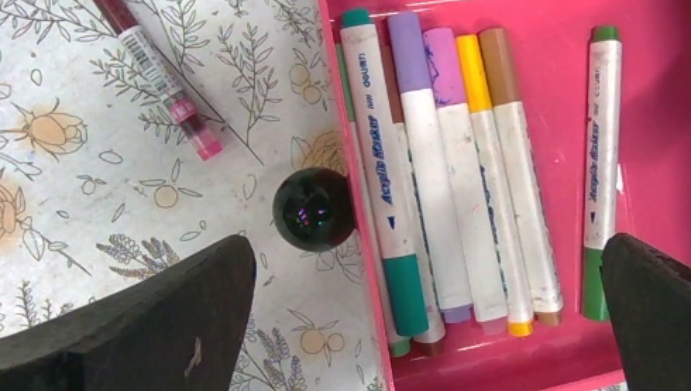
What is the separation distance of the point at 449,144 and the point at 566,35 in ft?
0.23

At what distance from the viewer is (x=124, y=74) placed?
0.841ft

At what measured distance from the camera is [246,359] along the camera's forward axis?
10.72 inches

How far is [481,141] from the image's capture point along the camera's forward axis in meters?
0.23

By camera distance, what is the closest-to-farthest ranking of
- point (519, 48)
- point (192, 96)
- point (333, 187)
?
point (333, 187)
point (519, 48)
point (192, 96)

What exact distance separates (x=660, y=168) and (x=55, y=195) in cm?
24.7

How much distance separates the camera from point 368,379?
289 millimetres

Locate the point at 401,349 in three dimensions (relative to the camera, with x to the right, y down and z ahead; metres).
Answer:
(0.022, 0.059, 0.235)

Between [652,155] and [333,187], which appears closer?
[333,187]

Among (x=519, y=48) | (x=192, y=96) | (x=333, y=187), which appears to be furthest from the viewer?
(x=192, y=96)

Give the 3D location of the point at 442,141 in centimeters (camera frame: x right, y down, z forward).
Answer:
(3.8, -2.1, 23.4)

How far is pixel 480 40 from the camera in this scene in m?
0.24

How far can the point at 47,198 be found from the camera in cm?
24.9

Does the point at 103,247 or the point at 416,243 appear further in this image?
the point at 103,247

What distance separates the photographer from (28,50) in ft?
0.81

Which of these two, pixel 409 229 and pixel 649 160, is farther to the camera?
pixel 649 160

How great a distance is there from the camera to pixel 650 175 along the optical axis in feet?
0.82

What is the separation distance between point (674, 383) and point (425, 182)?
0.464 ft

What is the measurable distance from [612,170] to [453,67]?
7.8 cm

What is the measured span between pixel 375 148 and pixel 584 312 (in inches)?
4.48

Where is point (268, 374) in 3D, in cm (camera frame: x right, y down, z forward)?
(-3.2, 7.8, 27.5)

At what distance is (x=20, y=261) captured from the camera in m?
0.25
